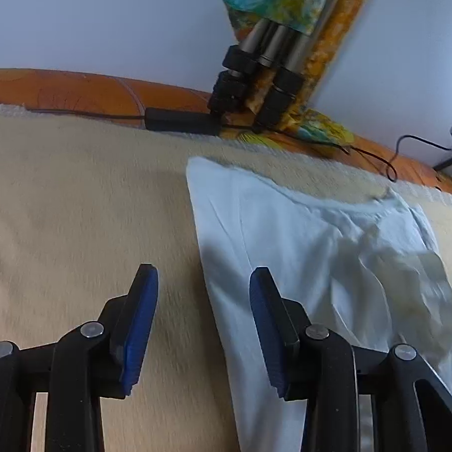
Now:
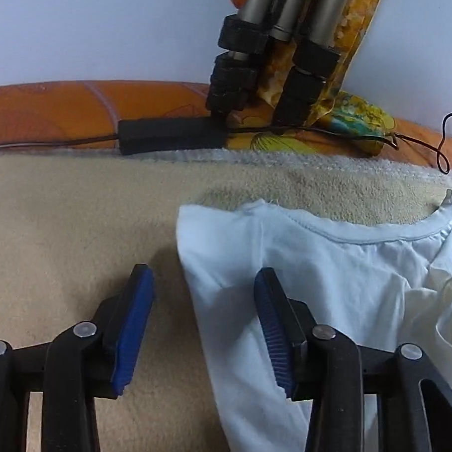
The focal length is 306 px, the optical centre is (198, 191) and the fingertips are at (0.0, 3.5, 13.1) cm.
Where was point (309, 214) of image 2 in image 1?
[272, 182]
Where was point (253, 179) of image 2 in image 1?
[235, 155]
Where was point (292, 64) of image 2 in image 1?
[272, 84]
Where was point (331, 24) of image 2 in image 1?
[302, 58]
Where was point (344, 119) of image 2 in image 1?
[308, 129]
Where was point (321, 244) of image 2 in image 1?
[279, 198]
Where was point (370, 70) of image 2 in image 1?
[333, 95]
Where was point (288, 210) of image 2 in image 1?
[258, 175]
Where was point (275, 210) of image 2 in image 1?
[248, 172]
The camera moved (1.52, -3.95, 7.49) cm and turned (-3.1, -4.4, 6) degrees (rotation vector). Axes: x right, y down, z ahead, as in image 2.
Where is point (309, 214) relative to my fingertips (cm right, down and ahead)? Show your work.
In image 1: (272, 182)
Lens distortion: small
Without the rotation = (272, 182) rotated by (3.1, 4.4, -6) degrees = (295, 156)
Disparity in y = 156 − 214 = -58 px
Pixels from centre = 156 − 191 = -35 px
Depth = (focal length × move down − pixels from centre × move ahead) / disparity = (306 × (-3.95) − (-35) × 7.49) / (-58) = (-1208.7 − (-262.15)) / (-58) = -946.55 / (-58) = 16.3 cm
Right of the camera ≈ 6.2 cm
Down from the camera ≈ 1.3 cm
Offset = (right, down, depth) − fingertips = (6.2, 1.3, 16.3) − (0.0, 3.5, 13.1) = (6.2, -2.2, 3.2) cm
Would the fingertips close on that exact spot? no
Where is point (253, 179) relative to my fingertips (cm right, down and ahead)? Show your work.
In image 1: (235, 155)
Lens distortion: small
Without the rotation = (235, 155) rotated by (3.1, 4.4, -6) degrees = (255, 133)
Disparity in y = 133 − 179 = -46 px
Pixels from centre = 133 − 191 = -58 px
Depth = (focal length × move down − pixels from centre × move ahead) / disparity = (306 × (-3.95) − (-58) × 7.49) / (-46) = (-1208.7 − (-434.42)) / (-46) = -774.28 / (-46) = 16.8 cm
Right of the camera = (x − centre x) × depth / focal length = (253 − 198) × 16.8 / 306 = 3.0 cm
Down from the camera = (y − centre y) × depth / focal length = (179 − 191) × 16.8 / 306 = -0.7 cm
Offset = (right, down, depth) − fingertips = (3.0, -0.7, 16.8) − (0.0, 3.5, 13.1) = (3.0, -4.2, 3.7) cm
Would the fingertips close on that exact spot? no
